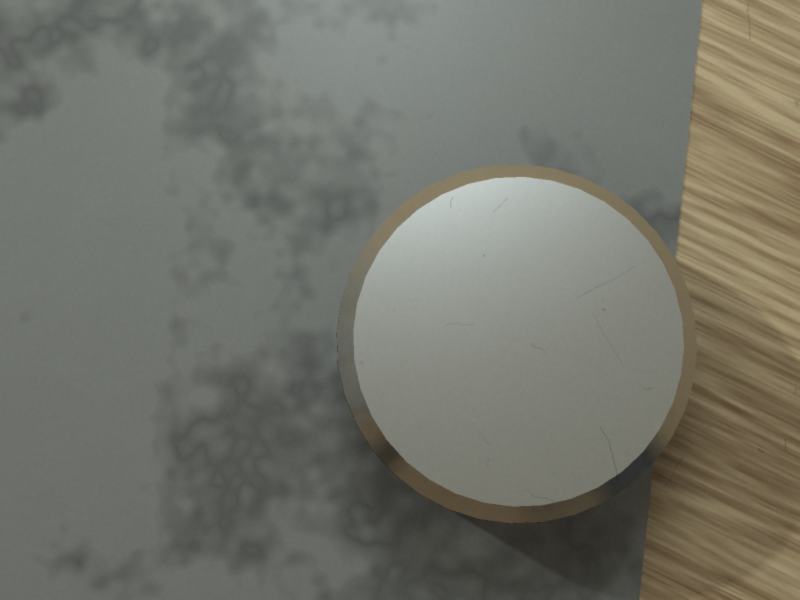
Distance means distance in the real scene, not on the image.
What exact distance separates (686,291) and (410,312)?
0.215 ft

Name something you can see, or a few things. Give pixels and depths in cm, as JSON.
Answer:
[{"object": "can", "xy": [516, 343], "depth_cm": 28.7}]

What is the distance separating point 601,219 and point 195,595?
139 mm

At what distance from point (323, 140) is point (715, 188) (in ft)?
0.34

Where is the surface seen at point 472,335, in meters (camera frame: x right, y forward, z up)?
(0.017, 0.287, -0.008)

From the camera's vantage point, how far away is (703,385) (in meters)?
0.32

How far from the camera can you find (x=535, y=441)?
0.932 ft

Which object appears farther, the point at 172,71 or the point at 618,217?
the point at 172,71

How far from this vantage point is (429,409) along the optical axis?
0.28m

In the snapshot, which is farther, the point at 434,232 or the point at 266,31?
the point at 266,31

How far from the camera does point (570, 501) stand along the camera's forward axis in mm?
283

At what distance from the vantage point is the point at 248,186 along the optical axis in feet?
1.07

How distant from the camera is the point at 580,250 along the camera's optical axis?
0.950 ft

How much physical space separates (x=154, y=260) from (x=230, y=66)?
0.184ft

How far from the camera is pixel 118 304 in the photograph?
323 millimetres

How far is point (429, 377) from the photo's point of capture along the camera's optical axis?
28.6 centimetres

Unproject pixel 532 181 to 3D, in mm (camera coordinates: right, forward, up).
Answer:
(31, 291, 28)
